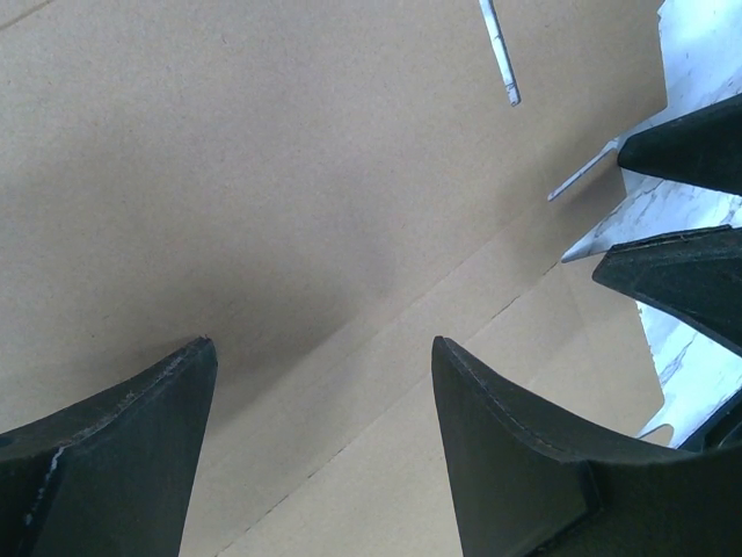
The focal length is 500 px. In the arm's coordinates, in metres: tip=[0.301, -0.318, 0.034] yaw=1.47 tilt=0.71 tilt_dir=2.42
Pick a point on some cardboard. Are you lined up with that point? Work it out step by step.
Cardboard: at (256, 174)
Going straight down, the gripper lands at: (298, 326)
Gap right in the image ≈ -0.012 m
Gap up in the image ≈ 0.050 m
Image right, in the arm's axes = (cos(yaw), sin(yaw)) = (cos(1.47), sin(1.47)) = (0.101, 0.995)
Image up, in the arm's axes = (-sin(yaw), cos(yaw)) = (-0.995, 0.101)
Move = gap right × image right + gap up × image up = -0.012 × (0.101, 0.995) + 0.050 × (-0.995, 0.101) = (-0.051, -0.007) m
New position = tip + move = (0.301, -0.318) + (-0.051, -0.007) = (0.250, -0.325) m
Distance to move = √((-0.051)² + (-0.007)²) = 0.051 m
Lined up (within 0.02 m)? 0.051 ≥ 0.02, so no
